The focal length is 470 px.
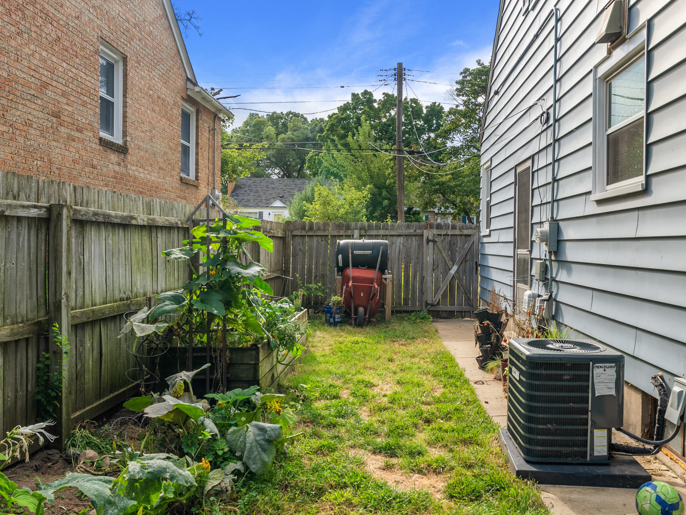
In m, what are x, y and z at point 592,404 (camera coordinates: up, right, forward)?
(-0.82, 1.39, 2.53)

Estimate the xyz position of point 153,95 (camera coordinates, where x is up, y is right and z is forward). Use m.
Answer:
(2.98, -3.47, 9.01)

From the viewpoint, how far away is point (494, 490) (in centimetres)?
247

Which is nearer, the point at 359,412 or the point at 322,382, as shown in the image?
the point at 359,412

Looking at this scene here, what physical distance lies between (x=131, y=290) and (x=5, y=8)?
398 centimetres

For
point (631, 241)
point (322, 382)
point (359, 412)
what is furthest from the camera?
point (322, 382)

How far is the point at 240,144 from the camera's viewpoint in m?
32.3

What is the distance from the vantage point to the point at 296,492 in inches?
101

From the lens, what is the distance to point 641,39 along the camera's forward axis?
303cm

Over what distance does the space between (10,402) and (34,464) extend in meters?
0.37

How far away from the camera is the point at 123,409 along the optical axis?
3797 millimetres

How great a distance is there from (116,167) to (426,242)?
5511 mm

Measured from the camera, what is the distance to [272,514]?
2.36 m

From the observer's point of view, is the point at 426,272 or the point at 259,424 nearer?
the point at 259,424

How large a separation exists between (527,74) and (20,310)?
576 cm

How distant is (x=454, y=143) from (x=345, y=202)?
912 centimetres

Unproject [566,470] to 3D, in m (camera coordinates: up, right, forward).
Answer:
(-1.18, 1.24, 2.53)

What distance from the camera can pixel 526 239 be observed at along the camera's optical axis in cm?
582

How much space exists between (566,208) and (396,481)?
9.89ft

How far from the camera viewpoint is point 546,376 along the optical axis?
2.57 metres

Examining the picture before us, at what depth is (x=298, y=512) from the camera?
2.36 meters

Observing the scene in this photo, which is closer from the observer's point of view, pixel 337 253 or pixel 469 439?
pixel 469 439

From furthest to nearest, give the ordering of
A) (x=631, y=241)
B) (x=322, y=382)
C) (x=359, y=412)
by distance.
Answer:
(x=322, y=382)
(x=359, y=412)
(x=631, y=241)
